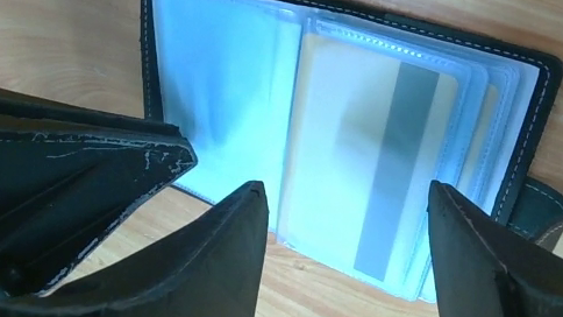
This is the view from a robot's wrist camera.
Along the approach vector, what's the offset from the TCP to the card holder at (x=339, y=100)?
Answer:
3.9 cm.
